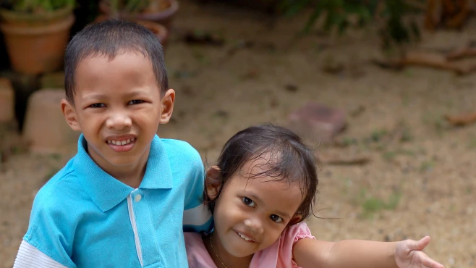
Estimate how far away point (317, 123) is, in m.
4.28
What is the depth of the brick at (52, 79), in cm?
425.4
